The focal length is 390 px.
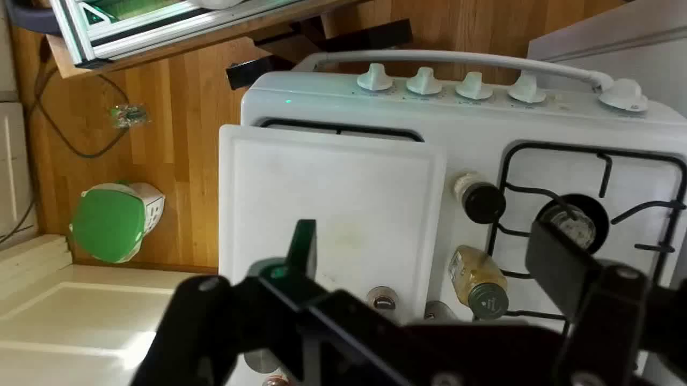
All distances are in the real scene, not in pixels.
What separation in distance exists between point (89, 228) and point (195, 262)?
403 millimetres

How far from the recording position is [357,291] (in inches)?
20.80

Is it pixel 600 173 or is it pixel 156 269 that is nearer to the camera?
pixel 600 173

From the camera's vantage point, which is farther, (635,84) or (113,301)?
(113,301)

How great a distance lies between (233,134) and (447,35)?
3.368 feet

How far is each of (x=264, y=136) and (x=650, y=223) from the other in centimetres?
51.5

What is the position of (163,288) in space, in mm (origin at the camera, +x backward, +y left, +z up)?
(-1501, 695, -360)

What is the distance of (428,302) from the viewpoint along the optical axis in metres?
0.561

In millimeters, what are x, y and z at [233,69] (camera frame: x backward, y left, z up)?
(-1308, 376, 415)

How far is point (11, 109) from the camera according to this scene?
1.511 m

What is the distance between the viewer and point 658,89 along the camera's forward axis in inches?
22.82

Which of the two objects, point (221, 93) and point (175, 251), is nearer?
point (221, 93)

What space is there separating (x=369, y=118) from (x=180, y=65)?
1.193 meters

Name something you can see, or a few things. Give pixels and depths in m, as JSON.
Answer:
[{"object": "yellow-filled jar", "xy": [476, 282], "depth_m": 0.453}, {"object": "black-capped spice bottle", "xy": [480, 199], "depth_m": 0.462}, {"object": "control knobs", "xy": [474, 87], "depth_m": 0.529}, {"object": "gas stove", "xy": [467, 128], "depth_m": 0.510}, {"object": "white board", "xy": [321, 187], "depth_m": 0.500}, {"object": "burner grate", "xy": [600, 153], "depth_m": 0.503}]

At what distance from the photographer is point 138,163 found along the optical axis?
1552mm

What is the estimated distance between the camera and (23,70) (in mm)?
1521

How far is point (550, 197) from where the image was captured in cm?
52.2

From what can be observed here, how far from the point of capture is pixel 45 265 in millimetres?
1566
